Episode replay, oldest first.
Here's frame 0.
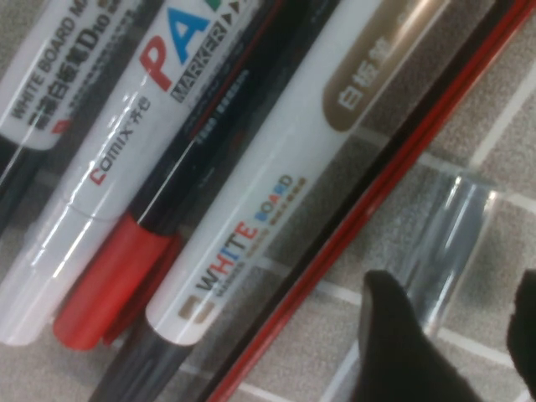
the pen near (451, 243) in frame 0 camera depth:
12.0 cm
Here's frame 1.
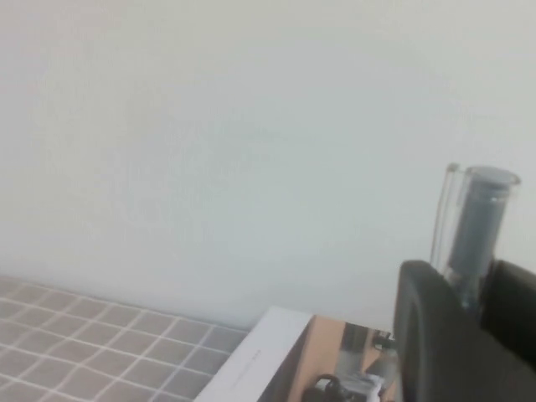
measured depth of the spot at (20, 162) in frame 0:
10.7 cm
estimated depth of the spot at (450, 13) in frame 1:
41.1 cm
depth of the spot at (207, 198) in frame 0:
11.5 cm
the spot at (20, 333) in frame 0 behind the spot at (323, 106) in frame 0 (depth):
2.7 cm
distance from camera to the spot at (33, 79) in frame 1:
56.9 cm
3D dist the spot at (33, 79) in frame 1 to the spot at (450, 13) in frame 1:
43.5 cm
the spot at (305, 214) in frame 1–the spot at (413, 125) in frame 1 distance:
13.7 cm
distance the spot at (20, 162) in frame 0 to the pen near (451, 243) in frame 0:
9.8 cm
